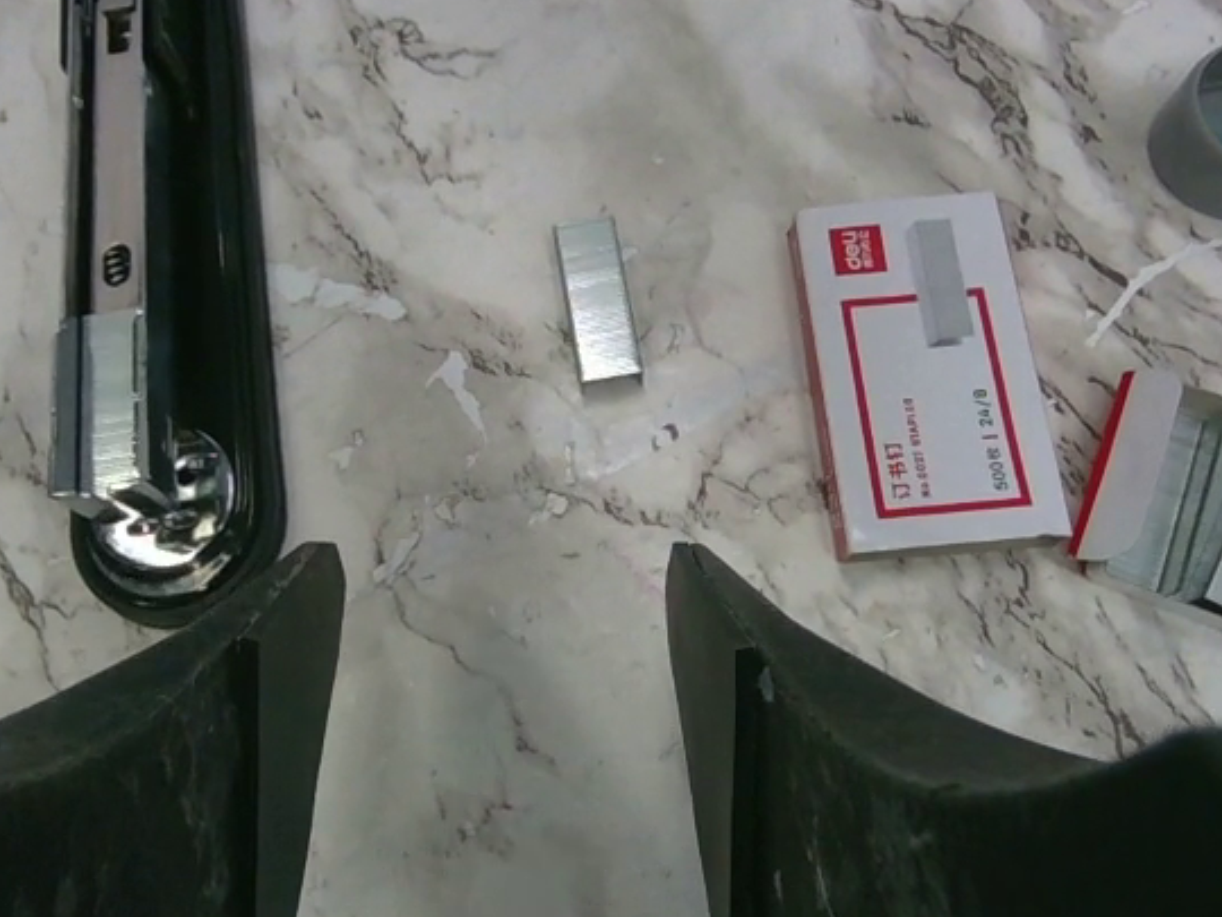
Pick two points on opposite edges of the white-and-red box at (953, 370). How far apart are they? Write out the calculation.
Physical size ≈ 4.0 cm
Endpoints: (814, 391), (1033, 359)
Size in pixels = √((1033 - 814)² + (391 - 359)²) = 221 px
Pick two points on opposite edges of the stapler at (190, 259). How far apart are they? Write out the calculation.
Physical size ≈ 3.8 cm
Endpoints: (69, 259), (263, 259)
Size in pixels = 263 - 69 = 194 px
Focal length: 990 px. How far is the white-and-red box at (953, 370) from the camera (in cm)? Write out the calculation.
Distance = focal length · physical size / size in pixels = 990 · 4.0 / 221 = 17.9 cm
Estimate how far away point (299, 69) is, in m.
0.23
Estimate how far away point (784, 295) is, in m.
0.20
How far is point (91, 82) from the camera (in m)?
0.20
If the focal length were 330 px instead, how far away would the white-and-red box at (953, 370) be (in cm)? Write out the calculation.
Distance = focal length · physical size / size in pixels = 330 · 4.0 / 221 = 6.0 cm
